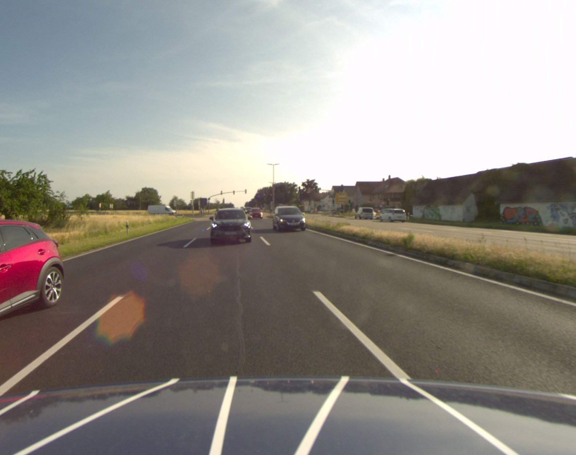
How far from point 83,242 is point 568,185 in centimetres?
4010

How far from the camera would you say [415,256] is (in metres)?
10.6

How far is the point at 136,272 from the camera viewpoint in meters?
8.70

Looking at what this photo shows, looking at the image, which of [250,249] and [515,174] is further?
[515,174]

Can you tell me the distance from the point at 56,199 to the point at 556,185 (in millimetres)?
47076

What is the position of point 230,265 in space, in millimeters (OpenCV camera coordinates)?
(-1775, 1122, 9555)

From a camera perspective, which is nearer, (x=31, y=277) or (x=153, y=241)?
(x=31, y=277)

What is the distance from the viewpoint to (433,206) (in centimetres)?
5286

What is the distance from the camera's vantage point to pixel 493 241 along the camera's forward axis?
58.1 feet

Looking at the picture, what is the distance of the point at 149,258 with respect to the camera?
11008 millimetres

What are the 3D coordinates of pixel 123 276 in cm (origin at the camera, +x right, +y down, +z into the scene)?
(-434, 129, 809)

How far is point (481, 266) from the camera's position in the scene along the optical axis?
27.5 feet

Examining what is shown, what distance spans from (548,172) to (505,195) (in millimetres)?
4084

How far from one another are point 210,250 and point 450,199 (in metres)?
43.8

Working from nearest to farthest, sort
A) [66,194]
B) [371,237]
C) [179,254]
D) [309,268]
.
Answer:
[309,268]
[179,254]
[371,237]
[66,194]

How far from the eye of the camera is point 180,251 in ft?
42.6

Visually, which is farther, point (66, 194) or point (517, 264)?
point (66, 194)

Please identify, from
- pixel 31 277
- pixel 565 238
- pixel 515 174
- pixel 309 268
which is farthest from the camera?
pixel 515 174

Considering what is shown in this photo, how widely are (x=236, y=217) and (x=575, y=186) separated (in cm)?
3240

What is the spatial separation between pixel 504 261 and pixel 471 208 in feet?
141

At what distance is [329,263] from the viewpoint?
1000cm

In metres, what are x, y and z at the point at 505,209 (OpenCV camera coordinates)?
(22.72, -2.05, 39.96)

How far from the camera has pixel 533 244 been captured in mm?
16789
